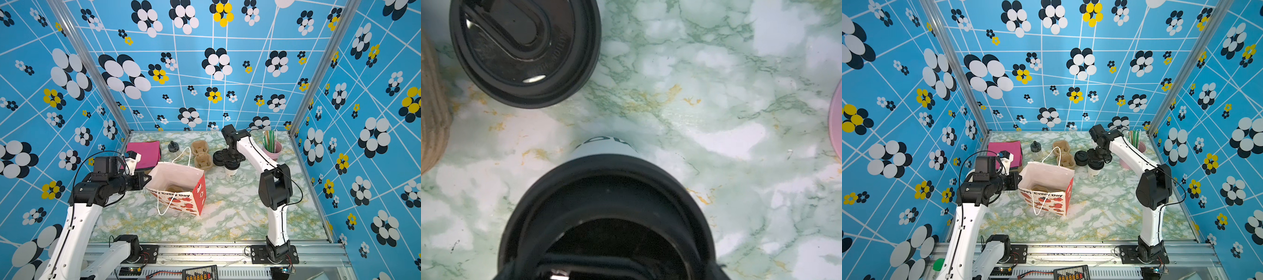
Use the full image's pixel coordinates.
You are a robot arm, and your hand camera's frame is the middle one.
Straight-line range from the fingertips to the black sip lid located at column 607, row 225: 2.3cm.
